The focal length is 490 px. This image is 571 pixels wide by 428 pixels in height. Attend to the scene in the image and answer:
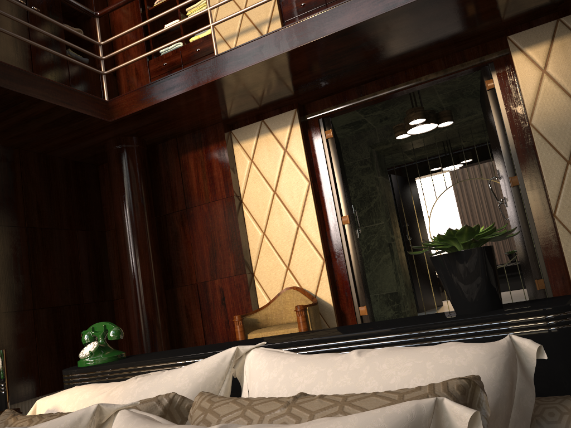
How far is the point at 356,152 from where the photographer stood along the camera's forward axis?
5208 mm

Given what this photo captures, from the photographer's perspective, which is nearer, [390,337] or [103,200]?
[390,337]

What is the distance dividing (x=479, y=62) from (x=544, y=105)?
538 millimetres

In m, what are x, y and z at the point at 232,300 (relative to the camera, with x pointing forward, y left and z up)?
(3.77, 0.41, -0.66)

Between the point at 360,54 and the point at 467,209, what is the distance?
8.08 ft

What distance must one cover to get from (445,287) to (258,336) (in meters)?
2.23

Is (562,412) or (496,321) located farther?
(496,321)

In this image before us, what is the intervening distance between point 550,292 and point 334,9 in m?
2.17

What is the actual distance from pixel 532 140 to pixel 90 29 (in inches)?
154

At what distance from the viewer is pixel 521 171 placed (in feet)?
10.4

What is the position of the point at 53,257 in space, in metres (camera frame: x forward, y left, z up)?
(3.83, 1.80, -0.34)

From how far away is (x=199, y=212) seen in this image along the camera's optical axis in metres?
3.96

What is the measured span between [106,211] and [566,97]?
3643 millimetres

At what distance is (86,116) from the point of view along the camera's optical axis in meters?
3.40

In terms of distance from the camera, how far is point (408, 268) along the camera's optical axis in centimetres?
521

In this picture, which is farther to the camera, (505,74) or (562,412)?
(505,74)

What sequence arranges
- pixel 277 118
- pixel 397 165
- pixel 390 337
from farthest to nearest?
pixel 397 165 > pixel 277 118 > pixel 390 337

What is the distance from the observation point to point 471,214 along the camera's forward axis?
498 cm

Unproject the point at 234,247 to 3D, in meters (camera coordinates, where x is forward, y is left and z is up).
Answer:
(3.80, 0.39, -0.26)

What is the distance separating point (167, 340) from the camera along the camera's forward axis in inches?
147

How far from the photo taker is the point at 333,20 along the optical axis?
9.42ft

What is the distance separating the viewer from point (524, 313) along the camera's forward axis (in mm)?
1015

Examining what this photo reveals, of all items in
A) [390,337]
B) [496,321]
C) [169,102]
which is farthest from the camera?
[169,102]
